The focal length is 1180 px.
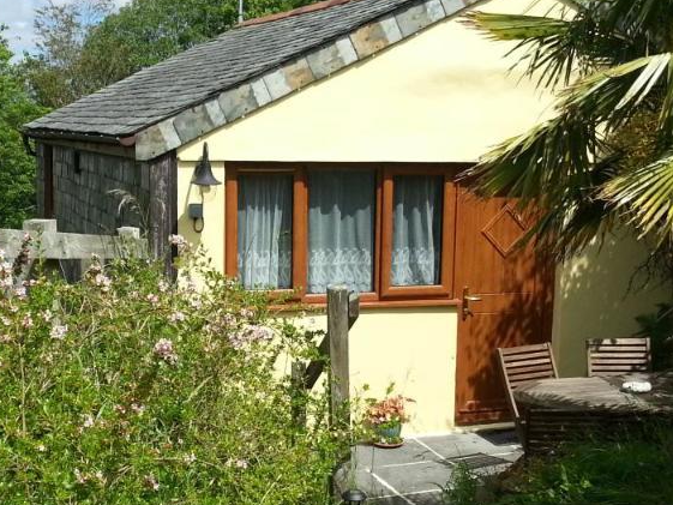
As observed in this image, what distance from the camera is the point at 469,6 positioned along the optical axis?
420 inches

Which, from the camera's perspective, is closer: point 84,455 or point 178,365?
point 84,455

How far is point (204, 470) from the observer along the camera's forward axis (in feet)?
17.4

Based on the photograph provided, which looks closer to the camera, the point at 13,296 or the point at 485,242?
the point at 13,296

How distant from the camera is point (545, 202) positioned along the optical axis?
8271 mm

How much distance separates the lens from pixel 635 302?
11.9 metres

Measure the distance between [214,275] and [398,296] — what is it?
14.0 feet

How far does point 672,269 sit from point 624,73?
142 centimetres

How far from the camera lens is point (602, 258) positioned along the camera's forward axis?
1171cm

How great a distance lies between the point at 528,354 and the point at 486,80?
2.55 metres

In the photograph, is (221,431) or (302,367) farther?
(302,367)

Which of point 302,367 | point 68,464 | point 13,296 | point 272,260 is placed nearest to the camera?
point 68,464

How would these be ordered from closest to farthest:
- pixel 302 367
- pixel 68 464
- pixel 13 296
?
pixel 68 464
pixel 13 296
pixel 302 367

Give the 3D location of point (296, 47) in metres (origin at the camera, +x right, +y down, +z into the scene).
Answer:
(-0.35, -1.77, 10.34)

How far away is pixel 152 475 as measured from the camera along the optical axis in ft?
14.5

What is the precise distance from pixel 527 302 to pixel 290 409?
526 cm

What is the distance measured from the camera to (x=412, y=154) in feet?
34.9

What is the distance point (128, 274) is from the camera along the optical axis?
259 inches

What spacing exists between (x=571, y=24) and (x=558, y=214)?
4.21 ft

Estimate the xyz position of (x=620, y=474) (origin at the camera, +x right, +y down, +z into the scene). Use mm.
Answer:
(2015, 1579, 8398)

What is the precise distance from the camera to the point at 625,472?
331 inches

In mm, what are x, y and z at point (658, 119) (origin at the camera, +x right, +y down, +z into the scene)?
(2000, -823, 7550)

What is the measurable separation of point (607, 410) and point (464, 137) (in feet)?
9.95
